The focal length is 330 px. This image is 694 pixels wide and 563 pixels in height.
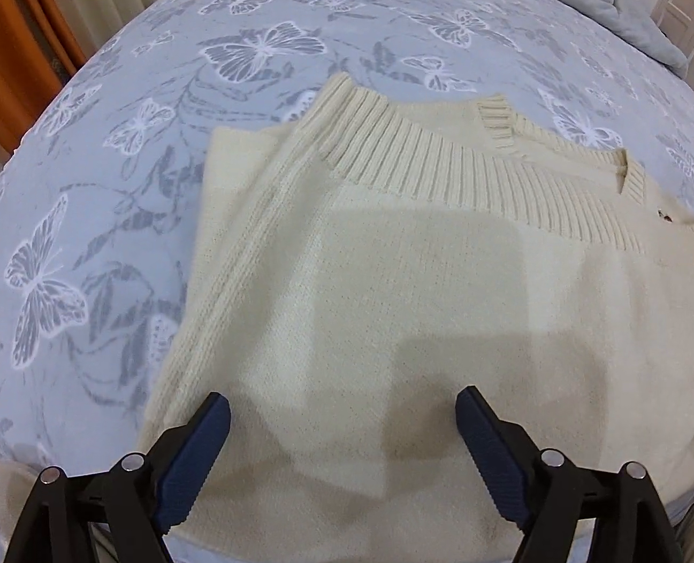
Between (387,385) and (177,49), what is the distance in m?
0.41

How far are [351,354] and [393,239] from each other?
0.05 m

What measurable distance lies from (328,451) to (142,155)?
23.9cm

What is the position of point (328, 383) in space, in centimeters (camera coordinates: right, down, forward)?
(-0.7, 3.9, 12.2)

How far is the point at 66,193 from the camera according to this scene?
0.19m

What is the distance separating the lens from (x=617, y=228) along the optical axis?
150 millimetres

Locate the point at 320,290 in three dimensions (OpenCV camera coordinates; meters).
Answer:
(-0.011, 0.004, 0.137)

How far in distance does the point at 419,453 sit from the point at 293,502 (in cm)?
5.3

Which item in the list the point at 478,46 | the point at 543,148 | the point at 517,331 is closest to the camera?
the point at 517,331

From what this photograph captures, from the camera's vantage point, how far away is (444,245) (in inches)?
5.71

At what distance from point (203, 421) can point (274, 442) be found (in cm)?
3.5

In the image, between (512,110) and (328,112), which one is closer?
(328,112)

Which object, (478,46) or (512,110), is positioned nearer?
(512,110)

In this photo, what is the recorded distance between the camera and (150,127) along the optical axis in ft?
0.71

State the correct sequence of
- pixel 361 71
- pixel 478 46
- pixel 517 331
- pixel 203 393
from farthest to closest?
pixel 478 46, pixel 361 71, pixel 517 331, pixel 203 393

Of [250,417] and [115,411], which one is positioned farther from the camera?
[115,411]

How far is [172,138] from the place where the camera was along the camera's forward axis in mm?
211

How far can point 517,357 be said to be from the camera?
126mm

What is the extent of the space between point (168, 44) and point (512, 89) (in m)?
0.40

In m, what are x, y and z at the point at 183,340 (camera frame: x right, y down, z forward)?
(-0.060, 0.021, 0.109)

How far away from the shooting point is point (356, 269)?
5.54 inches

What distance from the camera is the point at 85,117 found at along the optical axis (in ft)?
0.77

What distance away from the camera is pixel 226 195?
5.99 inches
